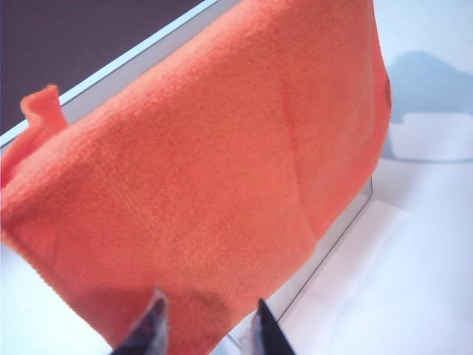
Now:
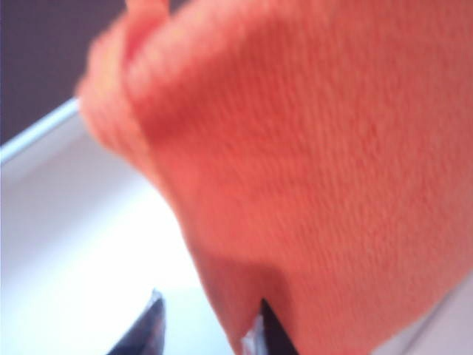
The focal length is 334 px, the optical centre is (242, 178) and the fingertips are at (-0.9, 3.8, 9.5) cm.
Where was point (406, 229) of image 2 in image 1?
[217, 249]
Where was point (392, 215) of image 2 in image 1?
[201, 242]
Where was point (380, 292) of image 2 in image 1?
[216, 289]
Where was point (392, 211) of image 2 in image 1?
[200, 240]
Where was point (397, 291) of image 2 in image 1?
[229, 287]
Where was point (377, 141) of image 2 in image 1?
[173, 204]
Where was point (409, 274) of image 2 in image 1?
[234, 275]
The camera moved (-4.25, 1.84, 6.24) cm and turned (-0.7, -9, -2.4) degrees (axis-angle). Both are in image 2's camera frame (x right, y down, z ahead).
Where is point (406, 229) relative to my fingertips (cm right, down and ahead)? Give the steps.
Match in image 1: (217, 249)
Lens distortion: small
With the camera's turn undone = (217, 249) rotated by (0.7, 9, 2.4) degrees = (267, 245)
Parallax in x = 267 - 406 = -139 px
Pixels from centre = 267 - 242 = 25 px
Depth = (focal length · move right - pixels from centre · move ahead) / parallax = (334 · (-4.25) - 25 · 6.24) / (-139) = (-1419.5 - 156) / (-139) = -1575.5 / (-139) = 11.3 cm
Right of the camera = (x - centre x) · depth / focal length = (406 - 242) · 11.3 / 334 = 5.5 cm
Down from the camera = (y - centre y) · depth / focal length = (229 - 178) · 11.3 / 334 = 1.7 cm
From the fingertips = (right, down, depth) - fingertips = (5.5, 1.7, 11.3) - (-0.9, 3.8, 9.5) = (6.4, -2.1, 1.8) cm
Would closing now pinch that exact spot? no
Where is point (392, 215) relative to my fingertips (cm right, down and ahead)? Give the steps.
Match in image 1: (201, 242)
Lens distortion: small
With the camera's turn undone = (201, 242) rotated by (0.7, 9, 2.4) degrees = (251, 237)
Parallax in x = 251 - 392 = -141 px
Pixels from centre = 251 - 242 = 9 px
Depth = (focal length · move right - pixels from centre · move ahead) / parallax = (334 · (-4.25) - 9 · 6.24) / (-141) = (-1419.5 - 56.16) / (-141) = -1475.66 / (-141) = 10.5 cm
Right of the camera = (x - centre x) · depth / focal length = (392 - 242) · 10.5 / 334 = 4.7 cm
Down from the camera = (y - centre y) · depth / focal length = (215 - 178) · 10.5 / 334 = 1.2 cm
From the fingertips = (right, down, depth) - fingertips = (4.7, 1.2, 10.5) - (-0.9, 3.8, 9.5) = (5.6, -2.6, 1.0) cm
Would closing now pinch that exact spot? no
